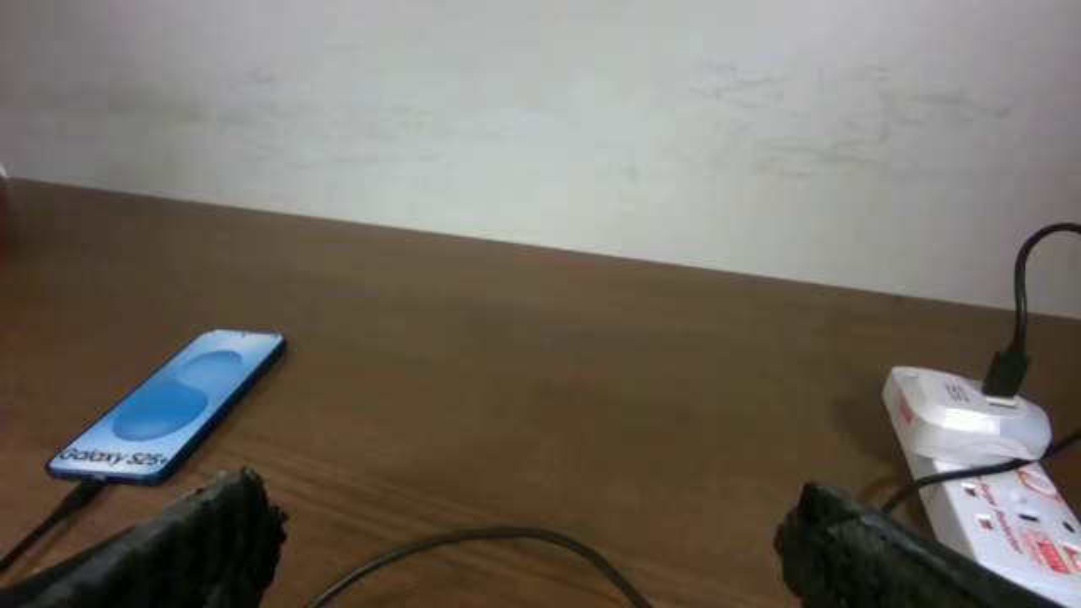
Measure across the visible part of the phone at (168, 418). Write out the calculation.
Actual size ≈ 15.7 cm
Edge pixels: (98, 477), (273, 332)
Size in pixels = √((273 − 98)² + (477 − 332)²) = 227 px
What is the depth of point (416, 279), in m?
0.572
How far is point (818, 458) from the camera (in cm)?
35.2
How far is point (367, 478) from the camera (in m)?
0.329
